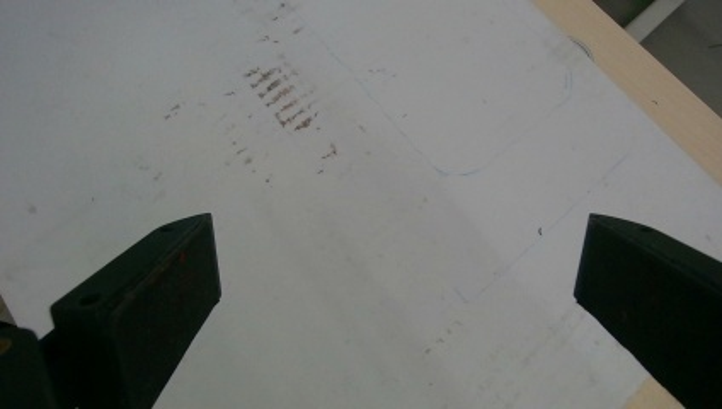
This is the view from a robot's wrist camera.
From the lens, the smudged sheet seen at 341,256 is about 27.8 cm away.
The distance from the camera to the surface at 474,375 is 26.2 cm.
The depth at the surface at 378,157 is 30.5 cm.
The estimated depth of the surface at 467,101 from the camera is 33.0 cm.
The surface at 300,84 lies at roughly 31.8 cm from the camera.
The range from the camera to the surface at 41,178 is 27.5 cm.
The z-distance from the camera to the surface at 618,229 is 8.3 cm.
The surface at 600,331 is at a depth of 28.0 cm.
